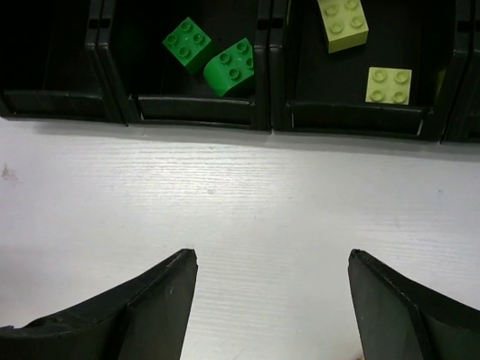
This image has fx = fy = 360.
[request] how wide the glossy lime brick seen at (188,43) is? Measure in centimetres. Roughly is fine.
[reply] 4 centimetres
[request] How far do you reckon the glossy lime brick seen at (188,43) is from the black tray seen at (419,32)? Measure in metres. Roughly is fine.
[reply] 0.19 metres
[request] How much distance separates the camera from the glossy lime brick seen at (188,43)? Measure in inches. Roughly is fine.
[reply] 12 inches
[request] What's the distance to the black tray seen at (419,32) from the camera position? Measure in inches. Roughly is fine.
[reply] 11 inches
